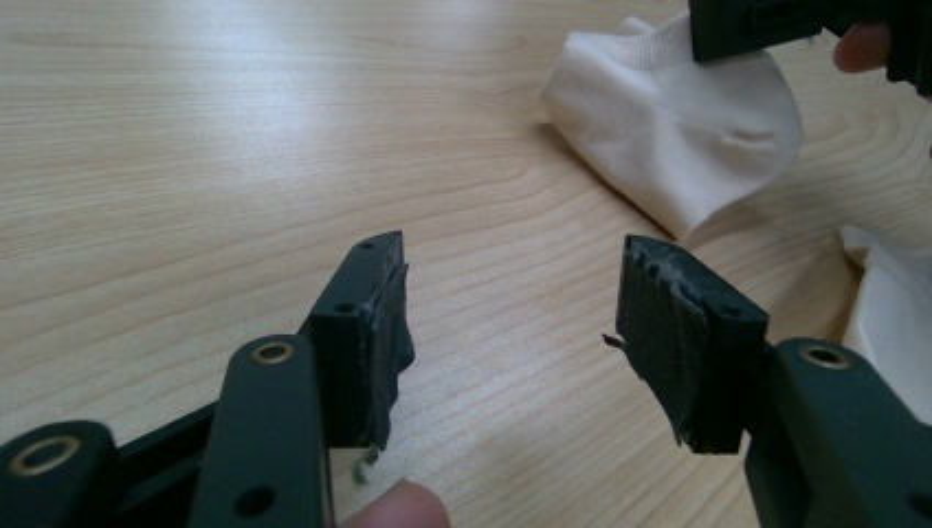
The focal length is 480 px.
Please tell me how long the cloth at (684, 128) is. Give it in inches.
Approximately 3.3 inches

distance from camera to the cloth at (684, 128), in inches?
Approximately 7.2 inches

